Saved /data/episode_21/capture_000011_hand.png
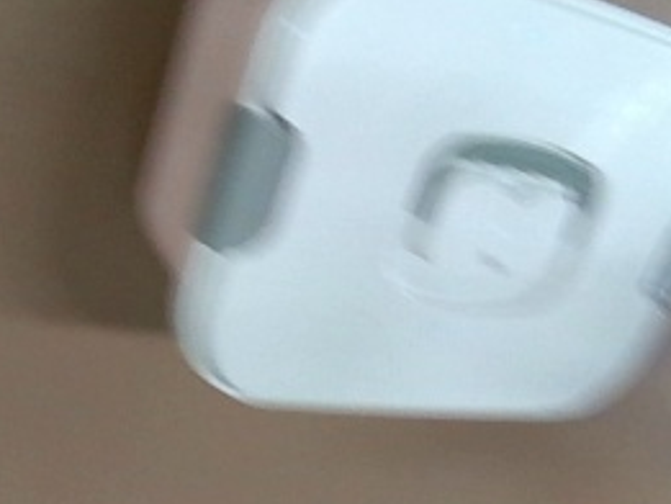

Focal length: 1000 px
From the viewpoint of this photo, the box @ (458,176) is 51.5 cm away.
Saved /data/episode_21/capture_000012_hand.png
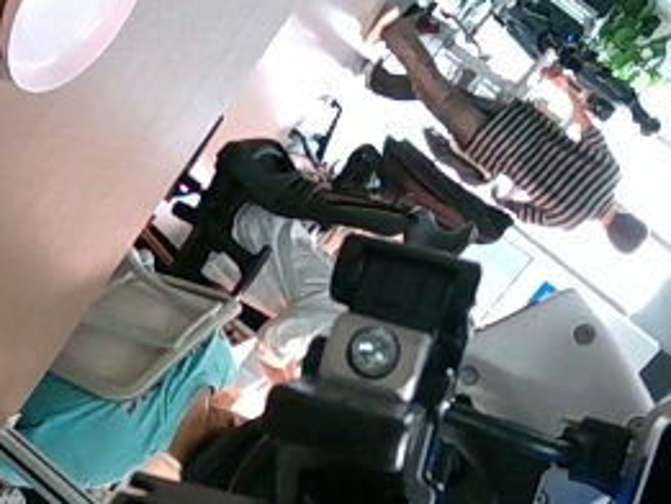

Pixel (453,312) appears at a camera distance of 22.4 cm.
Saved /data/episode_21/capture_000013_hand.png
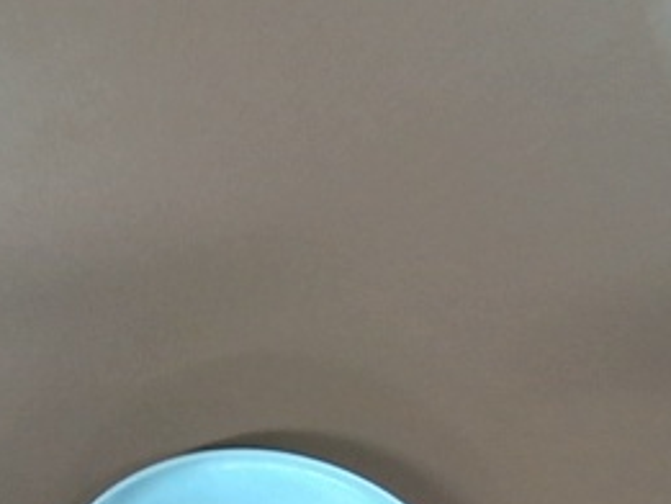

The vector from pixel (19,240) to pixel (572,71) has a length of 21.3 cm.
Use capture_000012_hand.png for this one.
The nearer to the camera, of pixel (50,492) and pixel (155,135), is pixel (155,135).
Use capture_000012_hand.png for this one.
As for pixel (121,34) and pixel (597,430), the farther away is pixel (121,34).
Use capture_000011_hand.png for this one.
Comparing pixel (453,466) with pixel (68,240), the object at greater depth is pixel (453,466).
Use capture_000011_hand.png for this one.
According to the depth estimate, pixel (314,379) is 52.9 cm from the camera.
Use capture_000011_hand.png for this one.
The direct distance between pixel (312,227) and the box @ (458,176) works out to 8.3 cm.
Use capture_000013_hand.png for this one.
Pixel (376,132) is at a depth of 36.9 cm.
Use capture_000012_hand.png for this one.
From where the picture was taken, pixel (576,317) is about 30.0 cm away.
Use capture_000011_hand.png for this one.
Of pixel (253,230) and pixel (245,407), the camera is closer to pixel (253,230).
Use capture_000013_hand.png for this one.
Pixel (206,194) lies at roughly 37.6 cm from the camera.
